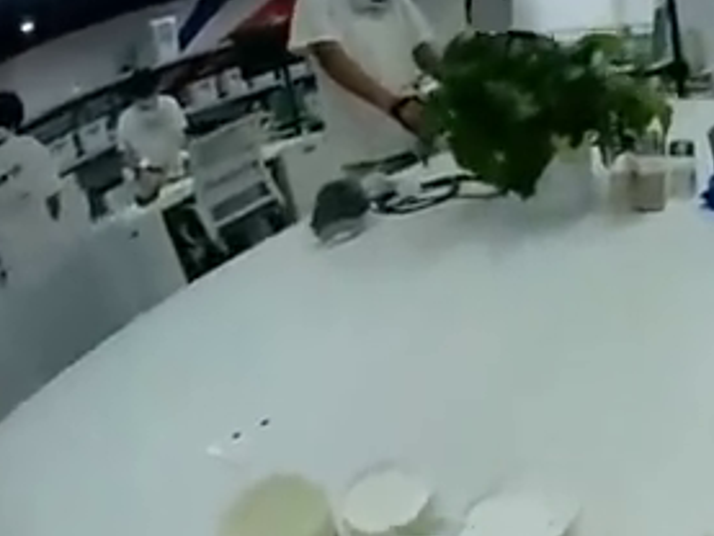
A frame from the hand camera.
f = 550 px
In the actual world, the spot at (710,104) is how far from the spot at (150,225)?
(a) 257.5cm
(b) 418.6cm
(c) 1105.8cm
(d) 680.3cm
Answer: a
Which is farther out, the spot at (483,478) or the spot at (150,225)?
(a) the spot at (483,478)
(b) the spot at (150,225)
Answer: b
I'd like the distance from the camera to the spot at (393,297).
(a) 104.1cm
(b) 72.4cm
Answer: b
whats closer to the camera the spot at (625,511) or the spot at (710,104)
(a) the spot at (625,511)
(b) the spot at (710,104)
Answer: a
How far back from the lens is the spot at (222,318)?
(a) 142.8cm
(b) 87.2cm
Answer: b
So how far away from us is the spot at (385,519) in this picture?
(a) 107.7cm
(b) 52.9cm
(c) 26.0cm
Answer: c
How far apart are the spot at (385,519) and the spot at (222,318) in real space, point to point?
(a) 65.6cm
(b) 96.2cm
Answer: a
